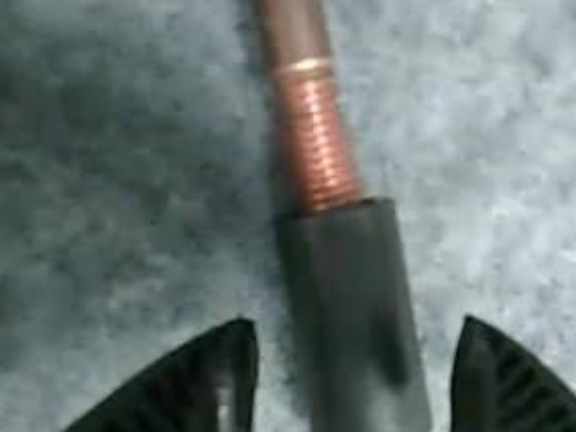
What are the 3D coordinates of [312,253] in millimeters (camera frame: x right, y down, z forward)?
(3, 5, 127)

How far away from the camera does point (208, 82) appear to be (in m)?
0.13

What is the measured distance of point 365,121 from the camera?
0.452ft

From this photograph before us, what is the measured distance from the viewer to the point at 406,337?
13.1cm

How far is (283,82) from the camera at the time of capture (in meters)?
0.13

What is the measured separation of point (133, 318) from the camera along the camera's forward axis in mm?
129

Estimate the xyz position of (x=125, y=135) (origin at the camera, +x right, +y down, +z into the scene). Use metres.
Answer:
(-0.022, -0.011, 0.128)

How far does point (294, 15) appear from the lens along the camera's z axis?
126mm

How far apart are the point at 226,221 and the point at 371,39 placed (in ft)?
0.12

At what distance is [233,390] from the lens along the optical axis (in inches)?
4.39

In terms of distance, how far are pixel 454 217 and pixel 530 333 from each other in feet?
0.08

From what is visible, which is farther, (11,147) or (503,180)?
(503,180)

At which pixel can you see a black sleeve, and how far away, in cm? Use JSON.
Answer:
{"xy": [355, 327], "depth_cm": 12.7}

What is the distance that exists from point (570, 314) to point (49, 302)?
0.08 m

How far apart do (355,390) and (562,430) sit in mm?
34

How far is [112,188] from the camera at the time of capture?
5.03 inches

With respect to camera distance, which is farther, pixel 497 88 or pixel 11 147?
pixel 497 88
